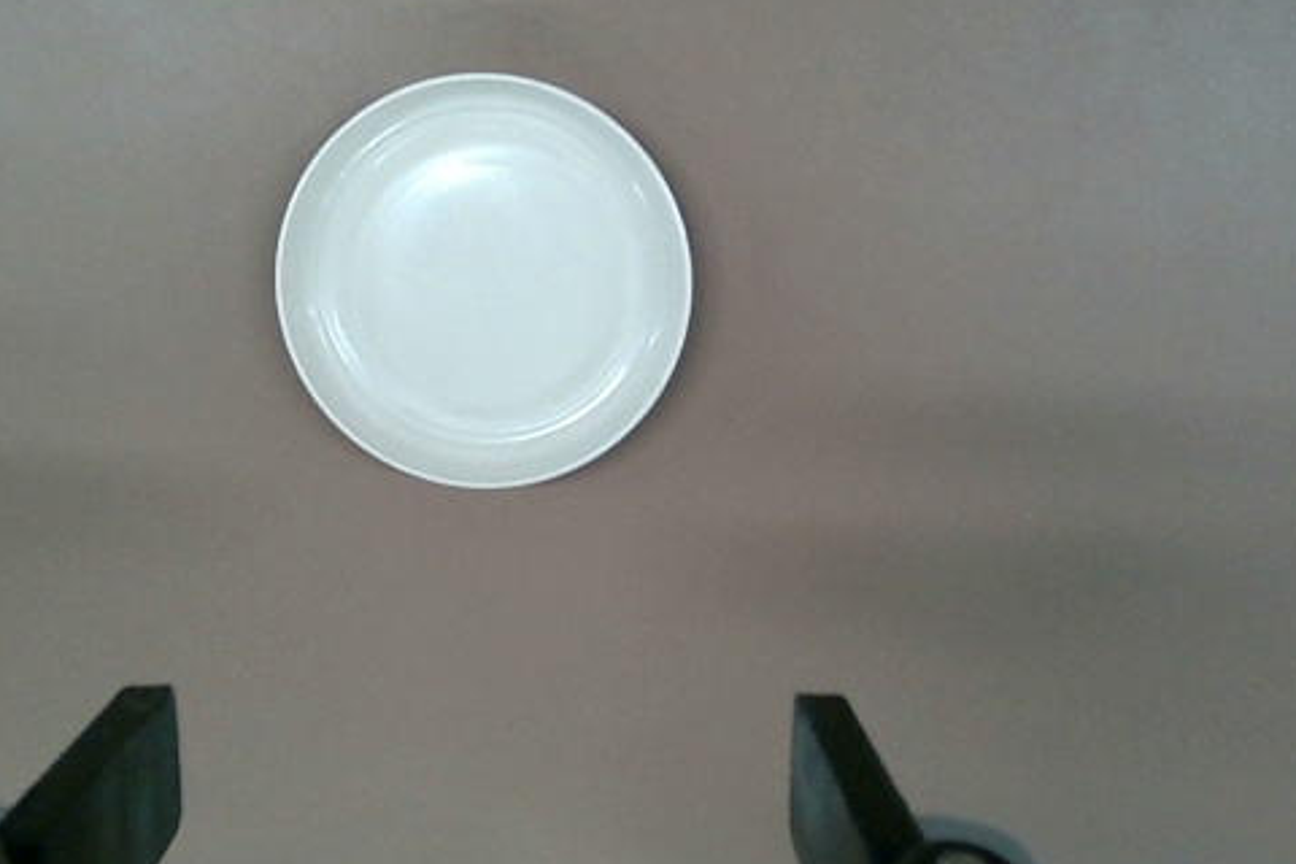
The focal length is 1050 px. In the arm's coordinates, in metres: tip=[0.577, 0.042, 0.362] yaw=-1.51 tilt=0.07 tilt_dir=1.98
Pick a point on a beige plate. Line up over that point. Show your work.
Beige plate: pixel (481, 282)
Where the gripper would land: (578, 356)
Gap right in the image ≈ -0.048 m
Gap up in the image ≈ 0.037 m
Image right, in the arm's axes = (cos(yaw), sin(yaw)) = (cos(-1.51), sin(-1.51)) = (0.061, -0.998)
Image up, in the arm's axes = (-sin(yaw), cos(yaw)) = (0.998, 0.061)
Move = gap right × image right + gap up × image up = -0.048 × (0.061, -0.998) + 0.037 × (0.998, 0.061) = (0.034, 0.050) m
Goal = tip + move = (0.577, 0.042) + (0.034, 0.050) = (0.611, 0.092) m
Length of the move = √(0.034² + 0.050²) = 0.060 m
Already lined up (within 0.02 m)? 0.060 ≥ 0.02, so no
